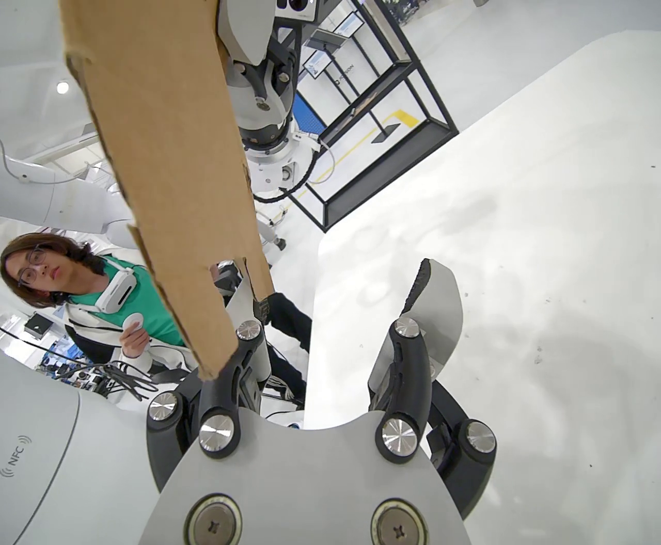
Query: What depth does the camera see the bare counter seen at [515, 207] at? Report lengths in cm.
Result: ~25.4 cm
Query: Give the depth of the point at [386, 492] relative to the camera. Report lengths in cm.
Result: ~4.9 cm
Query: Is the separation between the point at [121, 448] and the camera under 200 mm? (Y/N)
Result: N
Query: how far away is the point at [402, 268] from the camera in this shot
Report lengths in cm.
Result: ~32.5 cm
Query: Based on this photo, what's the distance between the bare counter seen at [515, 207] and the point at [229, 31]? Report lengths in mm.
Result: ~301 mm
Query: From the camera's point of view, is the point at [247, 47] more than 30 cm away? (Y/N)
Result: N
